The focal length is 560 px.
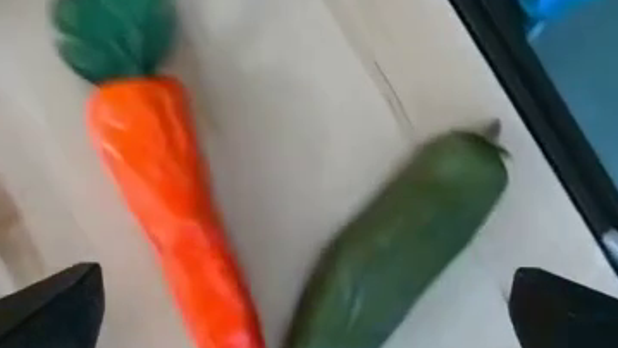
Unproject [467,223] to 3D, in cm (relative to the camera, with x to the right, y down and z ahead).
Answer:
(6.1, 1.9, 22.1)

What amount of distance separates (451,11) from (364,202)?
98mm

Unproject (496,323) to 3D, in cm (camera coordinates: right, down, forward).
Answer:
(8.4, 6.7, 25.4)

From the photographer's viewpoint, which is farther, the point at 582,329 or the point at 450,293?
the point at 450,293

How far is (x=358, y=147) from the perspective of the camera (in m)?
0.25

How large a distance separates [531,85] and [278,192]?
5.04 inches

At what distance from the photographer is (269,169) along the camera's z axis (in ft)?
0.80

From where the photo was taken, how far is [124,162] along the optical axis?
198 mm

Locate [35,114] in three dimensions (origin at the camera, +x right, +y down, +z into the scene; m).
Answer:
(-0.116, -0.025, 0.230)

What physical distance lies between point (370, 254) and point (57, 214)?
5.15 inches

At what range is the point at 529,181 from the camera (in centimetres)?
26.3

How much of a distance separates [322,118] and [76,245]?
4.70 inches

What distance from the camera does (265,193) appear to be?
243 mm

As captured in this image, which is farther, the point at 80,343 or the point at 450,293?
the point at 450,293

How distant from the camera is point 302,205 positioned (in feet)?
0.80

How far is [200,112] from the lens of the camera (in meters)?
0.24

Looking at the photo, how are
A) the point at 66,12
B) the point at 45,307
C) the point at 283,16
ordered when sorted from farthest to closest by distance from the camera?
1. the point at 283,16
2. the point at 66,12
3. the point at 45,307

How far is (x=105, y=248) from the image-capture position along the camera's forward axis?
0.752 ft

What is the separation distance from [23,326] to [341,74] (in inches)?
7.86

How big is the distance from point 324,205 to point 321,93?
50 mm

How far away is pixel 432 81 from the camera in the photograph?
0.854 feet

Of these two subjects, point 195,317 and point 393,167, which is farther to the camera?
point 393,167

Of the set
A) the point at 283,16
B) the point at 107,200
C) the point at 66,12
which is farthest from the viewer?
the point at 283,16
